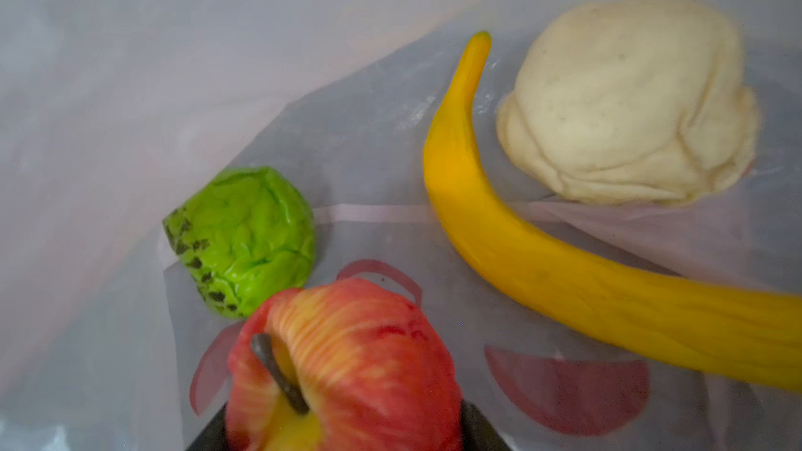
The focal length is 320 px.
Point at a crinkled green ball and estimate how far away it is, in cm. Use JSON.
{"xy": [248, 241], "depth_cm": 13.9}
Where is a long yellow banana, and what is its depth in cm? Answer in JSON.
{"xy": [533, 266], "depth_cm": 12.6}
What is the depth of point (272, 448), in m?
0.071
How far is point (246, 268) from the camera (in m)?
0.140
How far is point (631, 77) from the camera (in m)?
0.100
